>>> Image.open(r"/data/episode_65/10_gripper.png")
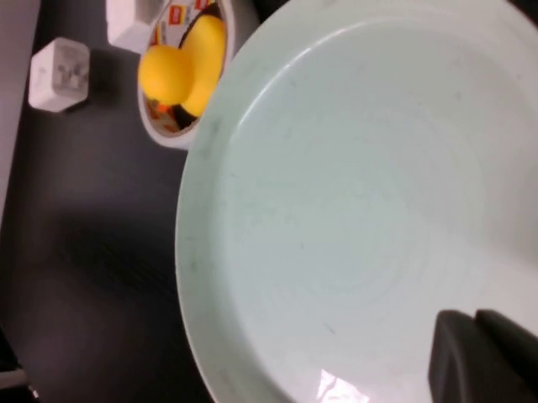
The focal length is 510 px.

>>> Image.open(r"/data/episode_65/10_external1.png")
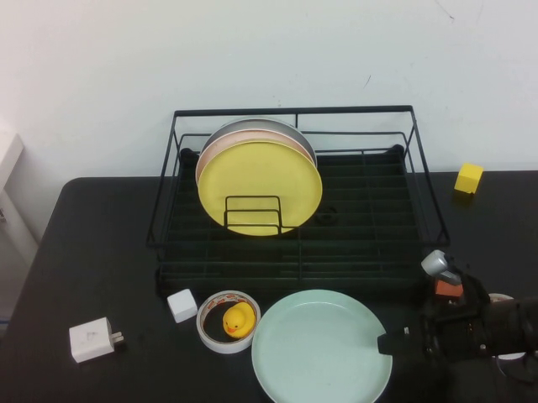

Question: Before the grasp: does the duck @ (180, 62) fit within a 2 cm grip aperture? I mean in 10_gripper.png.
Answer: no

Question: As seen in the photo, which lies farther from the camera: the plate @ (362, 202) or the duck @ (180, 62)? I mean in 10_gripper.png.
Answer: The duck is farther.

